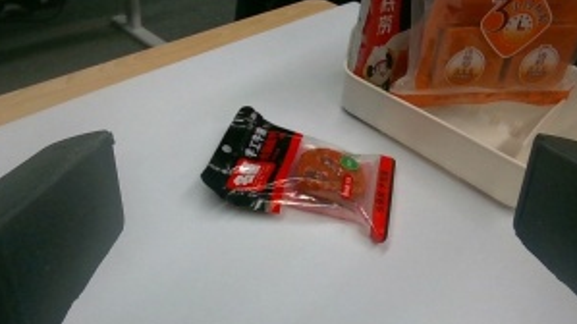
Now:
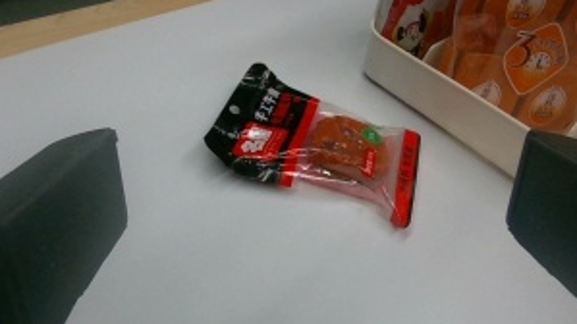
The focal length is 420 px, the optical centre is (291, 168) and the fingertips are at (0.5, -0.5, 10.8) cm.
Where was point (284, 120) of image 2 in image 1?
[271, 155]
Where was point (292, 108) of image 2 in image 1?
[278, 144]
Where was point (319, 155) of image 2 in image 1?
[302, 183]
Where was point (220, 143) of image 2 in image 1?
[215, 179]
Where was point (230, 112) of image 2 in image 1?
[223, 151]
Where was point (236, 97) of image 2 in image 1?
[227, 138]
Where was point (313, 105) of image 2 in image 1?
[297, 139]
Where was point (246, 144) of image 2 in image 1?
[238, 178]
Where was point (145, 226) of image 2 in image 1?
[147, 254]
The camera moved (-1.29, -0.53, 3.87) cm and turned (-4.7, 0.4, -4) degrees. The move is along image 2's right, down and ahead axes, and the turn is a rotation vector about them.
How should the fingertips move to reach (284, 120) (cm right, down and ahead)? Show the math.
In image 1: (271, 155)
Lens distortion: small
Corrected for the turn = (271, 155) rotated by (4.7, -0.4, 4) degrees = (270, 119)
Disparity in x = 270 - 284 = -14 px
Pixels from centre = 270 - 291 = -21 px
Depth = (focal length × move right - pixels from centre × move ahead) / disparity = (420 × (-1.29) - (-21) × 3.87) / (-14) = (-541.8 - (-81.27)) / (-14) = -460.53 / (-14) = 32.9 cm
Right of the camera = (x - centre x) × depth / focal length = (284 - 291) × 32.9 / 420 = -0.5 cm
Down from the camera = (y - centre y) × depth / focal length = (120 - 168) × 32.9 / 420 = -3.8 cm
Offset = (right, down, depth) - fingertips = (-0.5, -3.8, 32.9) - (0.5, -0.5, 10.8) = (-1.0, -3.3, 22.1) cm
Between the fingers? no
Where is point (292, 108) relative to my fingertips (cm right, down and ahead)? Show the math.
In image 1: (278, 144)
Lens distortion: small
Corrected for the turn = (278, 144) rotated by (4.7, -0.4, 4) degrees = (278, 108)
Disparity in x = 278 - 292 = -14 px
Pixels from centre = 278 - 291 = -13 px
Depth = (focal length × move right - pixels from centre × move ahead) / disparity = (420 × (-1.29) - (-13) × 3.87) / (-14) = (-541.8 - (-50.31)) / (-14) = -491.49 / (-14) = 35.1 cm
Right of the camera = (x - centre x) × depth / focal length = (292 - 291) × 35.1 / 420 = 0.1 cm
Down from the camera = (y - centre y) × depth / focal length = (108 - 168) × 35.1 / 420 = -5.0 cm
Offset = (right, down, depth) - fingertips = (0.1, -5.0, 35.1) - (0.5, -0.5, 10.8) = (-0.4, -4.5, 24.3) cm
Between the fingers? no
